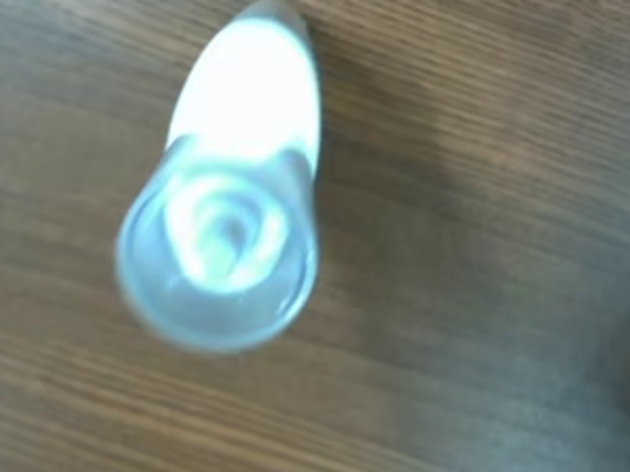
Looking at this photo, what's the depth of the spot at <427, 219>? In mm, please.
249 millimeters
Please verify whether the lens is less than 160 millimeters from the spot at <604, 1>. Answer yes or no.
no
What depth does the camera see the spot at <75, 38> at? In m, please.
0.225 meters
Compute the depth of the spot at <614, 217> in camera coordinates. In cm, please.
24.9 centimeters
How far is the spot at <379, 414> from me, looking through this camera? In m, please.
0.279 meters
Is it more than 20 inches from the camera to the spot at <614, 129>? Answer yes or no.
no
